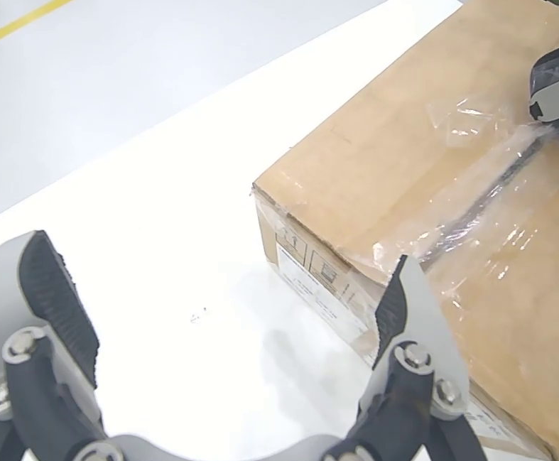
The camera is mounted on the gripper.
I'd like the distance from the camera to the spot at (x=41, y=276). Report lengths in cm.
~8.7cm
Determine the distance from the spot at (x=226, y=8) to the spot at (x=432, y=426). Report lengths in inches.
~72.9in
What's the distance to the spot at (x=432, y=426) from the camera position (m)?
~0.087m
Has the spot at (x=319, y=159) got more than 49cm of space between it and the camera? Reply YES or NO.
NO
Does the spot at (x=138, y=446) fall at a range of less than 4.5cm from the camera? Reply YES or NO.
NO
